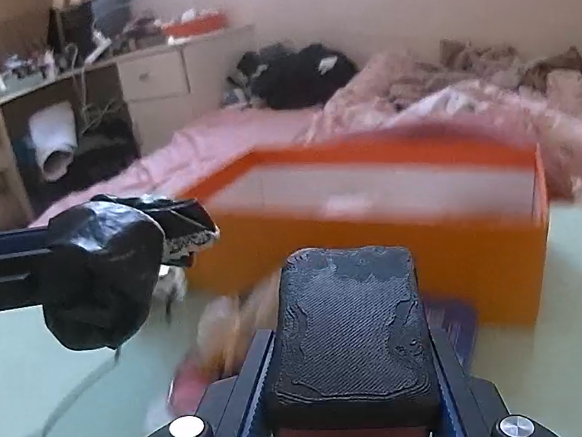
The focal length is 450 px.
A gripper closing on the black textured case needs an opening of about 3.5 centimetres.
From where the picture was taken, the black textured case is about 9.4 centimetres away.
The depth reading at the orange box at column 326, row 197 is 36.8 centimetres.
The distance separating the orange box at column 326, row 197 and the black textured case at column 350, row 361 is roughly 28.0 centimetres.
